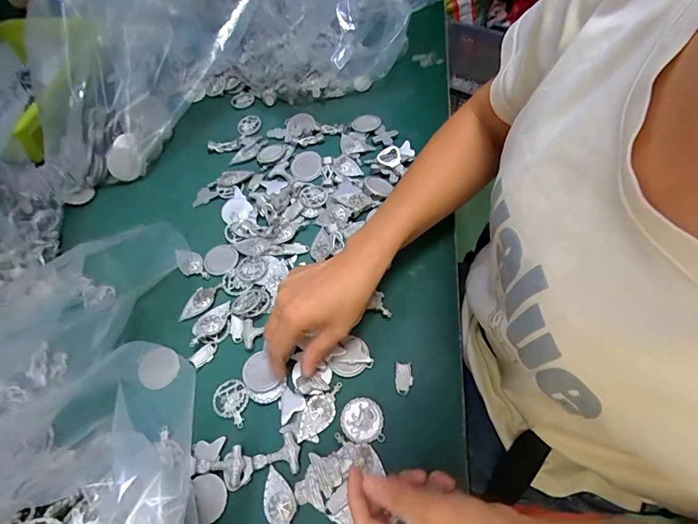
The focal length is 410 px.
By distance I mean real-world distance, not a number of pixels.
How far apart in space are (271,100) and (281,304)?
387 mm

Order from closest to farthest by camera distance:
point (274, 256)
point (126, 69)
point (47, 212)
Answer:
point (274, 256) < point (47, 212) < point (126, 69)

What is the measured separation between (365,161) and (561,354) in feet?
1.197

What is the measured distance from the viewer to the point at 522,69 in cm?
31.2

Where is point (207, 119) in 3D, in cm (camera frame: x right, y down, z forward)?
(-20.0, -20.3, 57.8)

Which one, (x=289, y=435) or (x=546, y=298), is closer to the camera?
(x=546, y=298)

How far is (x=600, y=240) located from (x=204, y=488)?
13.88 inches

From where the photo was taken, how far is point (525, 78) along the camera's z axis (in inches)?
12.06

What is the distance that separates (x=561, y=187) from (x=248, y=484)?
13.02 inches

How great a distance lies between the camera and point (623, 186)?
202mm

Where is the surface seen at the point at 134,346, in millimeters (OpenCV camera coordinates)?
(-216, 86, 409)

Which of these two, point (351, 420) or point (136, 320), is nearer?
point (351, 420)

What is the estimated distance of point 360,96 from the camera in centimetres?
58.8

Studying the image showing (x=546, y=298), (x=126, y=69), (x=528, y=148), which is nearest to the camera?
(x=546, y=298)

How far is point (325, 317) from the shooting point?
33.8 centimetres

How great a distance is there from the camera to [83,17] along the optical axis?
2.048 feet

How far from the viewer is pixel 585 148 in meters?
0.227

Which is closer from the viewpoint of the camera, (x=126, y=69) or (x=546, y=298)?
(x=546, y=298)

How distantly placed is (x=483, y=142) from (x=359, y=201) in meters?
0.151

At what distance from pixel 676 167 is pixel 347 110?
460mm

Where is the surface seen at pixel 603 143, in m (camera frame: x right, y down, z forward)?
(0.136, -0.063, 0.218)

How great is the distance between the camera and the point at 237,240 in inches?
18.80

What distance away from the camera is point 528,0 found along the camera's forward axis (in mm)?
1504
